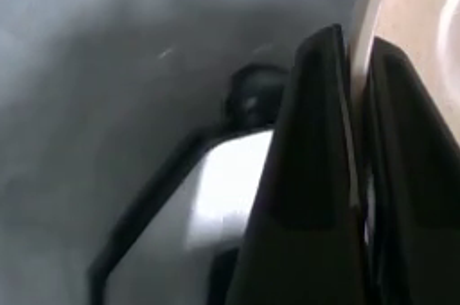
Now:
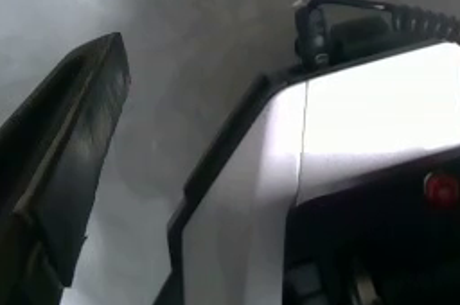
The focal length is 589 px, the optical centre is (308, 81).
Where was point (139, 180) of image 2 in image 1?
[41, 231]
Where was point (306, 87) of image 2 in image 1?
[239, 143]
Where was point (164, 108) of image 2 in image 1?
[77, 158]
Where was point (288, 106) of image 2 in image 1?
[221, 161]
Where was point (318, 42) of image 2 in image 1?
[251, 103]
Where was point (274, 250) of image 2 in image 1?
[196, 297]
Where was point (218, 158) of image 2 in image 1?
[148, 208]
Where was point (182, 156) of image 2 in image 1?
[89, 208]
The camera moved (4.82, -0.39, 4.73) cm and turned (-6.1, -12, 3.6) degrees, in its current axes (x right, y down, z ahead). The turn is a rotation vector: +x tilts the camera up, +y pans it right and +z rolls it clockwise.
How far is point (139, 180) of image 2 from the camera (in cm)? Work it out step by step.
In image 1: (41, 231)
Lens distortion: small
Corrected for the turn = (41, 231) rotated by (6.1, 12, -3.6) degrees = (190, 169)
Shift in x = 190 − 139 = 51 px
Pixels from centre = 190 − 308 = -118 px
Depth = (focal length × move right − pixels from centre × move ahead) ÷ shift = (589 × 4.82 − (-118) × 4.73) ÷ 51 = (2838.98 − (-558.14)) ÷ 51 = 3397.12 ÷ 51 = 66.6 cm
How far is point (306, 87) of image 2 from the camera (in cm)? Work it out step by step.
In image 1: (239, 143)
Lens distortion: small
Corrected for the turn = (239, 143) rotated by (6.1, 12, -3.6) degrees = (365, 80)
Shift in x = 365 − 306 = 59 px
Pixels from centre = 365 − 308 = 57 px
Depth = (focal length × move right − pixels from centre × move ahead) ÷ shift = (589 × 4.82 − 57 × 4.73) ÷ 59 = (2838.98 − 269.61) ÷ 59 = 2569.37 ÷ 59 = 43.5 cm
